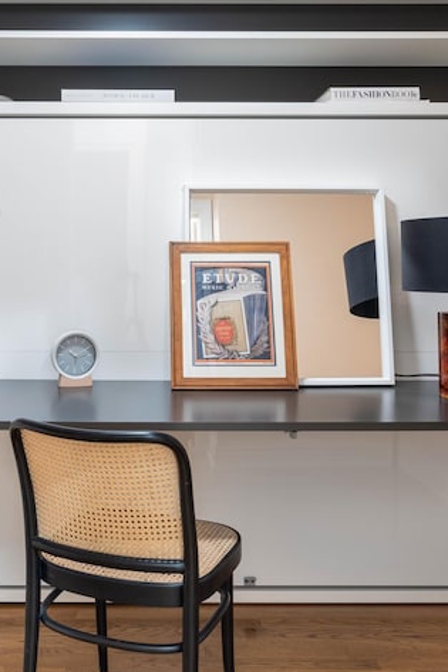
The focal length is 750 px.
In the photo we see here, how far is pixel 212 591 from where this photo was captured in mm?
1881

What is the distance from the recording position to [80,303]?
2653 mm

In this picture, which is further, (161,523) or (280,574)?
(280,574)

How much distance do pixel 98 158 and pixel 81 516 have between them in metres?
1.34

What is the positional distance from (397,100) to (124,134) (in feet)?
3.27

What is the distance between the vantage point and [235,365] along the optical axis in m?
2.56

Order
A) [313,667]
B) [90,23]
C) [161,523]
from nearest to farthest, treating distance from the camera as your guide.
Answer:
1. [161,523]
2. [313,667]
3. [90,23]

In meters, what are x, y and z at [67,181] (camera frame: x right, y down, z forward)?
(-0.56, -0.56, 2.60)

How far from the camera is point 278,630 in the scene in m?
2.67

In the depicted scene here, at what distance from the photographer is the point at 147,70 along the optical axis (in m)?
2.96

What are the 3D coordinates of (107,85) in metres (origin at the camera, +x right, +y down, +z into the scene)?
(-0.48, -1.03, 2.97)

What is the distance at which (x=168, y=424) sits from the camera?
203 cm

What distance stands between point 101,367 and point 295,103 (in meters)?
1.24

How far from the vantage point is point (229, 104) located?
264cm

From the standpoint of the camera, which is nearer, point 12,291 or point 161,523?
point 161,523

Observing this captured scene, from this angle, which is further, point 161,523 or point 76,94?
point 76,94

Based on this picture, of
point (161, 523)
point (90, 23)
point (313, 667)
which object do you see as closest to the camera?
point (161, 523)

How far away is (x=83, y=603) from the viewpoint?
2809 millimetres

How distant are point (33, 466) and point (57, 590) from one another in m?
0.35

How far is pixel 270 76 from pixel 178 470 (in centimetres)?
194

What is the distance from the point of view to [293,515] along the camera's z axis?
2811 millimetres

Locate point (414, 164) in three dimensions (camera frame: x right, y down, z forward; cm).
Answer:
(69, -63, 276)

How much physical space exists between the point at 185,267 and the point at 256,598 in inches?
48.1
